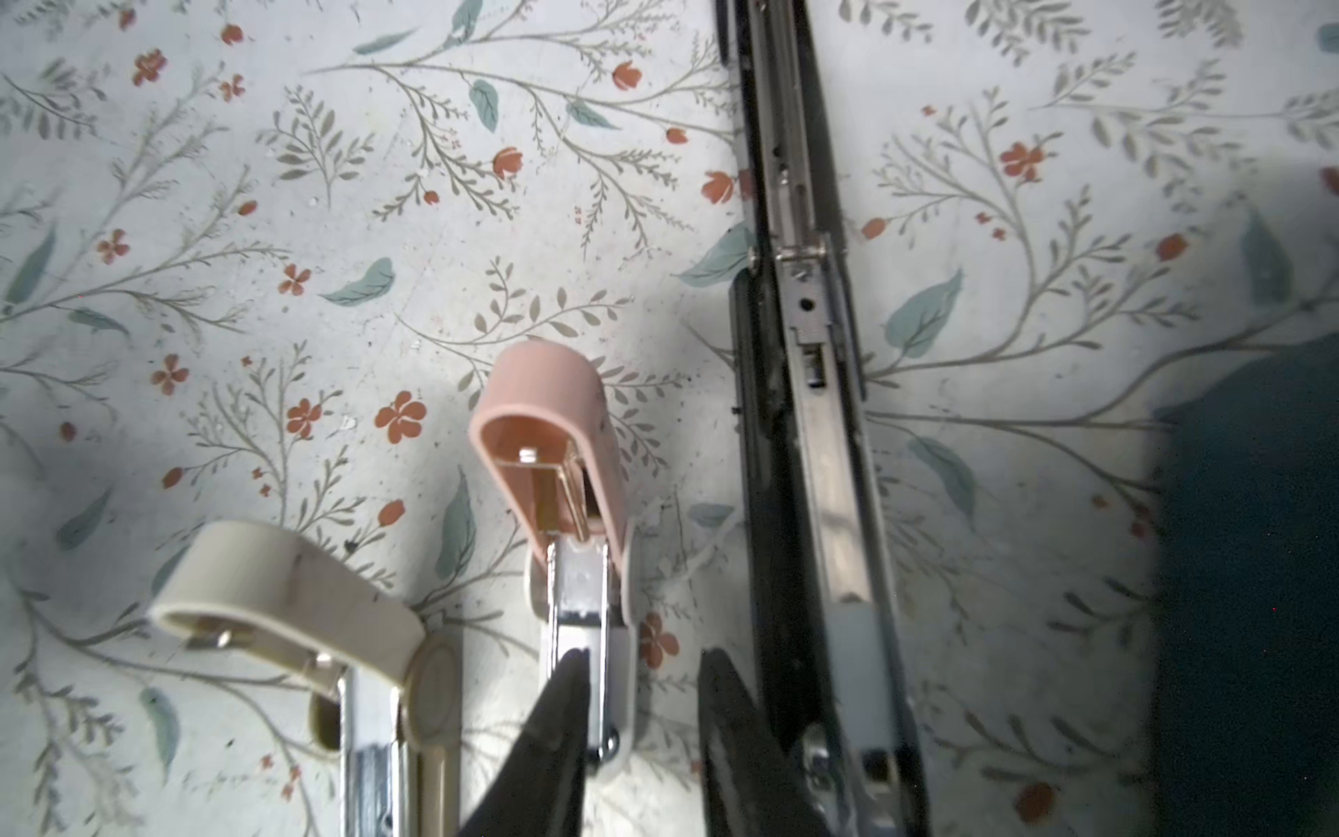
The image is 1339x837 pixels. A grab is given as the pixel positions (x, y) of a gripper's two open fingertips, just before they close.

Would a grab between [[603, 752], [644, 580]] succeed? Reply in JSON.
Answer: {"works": false, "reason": "too_narrow"}

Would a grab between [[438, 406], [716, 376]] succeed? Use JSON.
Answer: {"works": true}

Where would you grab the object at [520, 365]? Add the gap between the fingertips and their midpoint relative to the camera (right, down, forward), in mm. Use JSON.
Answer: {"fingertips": [[459, 482], [681, 486]], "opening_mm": 50, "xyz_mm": [-17, 16, 104]}

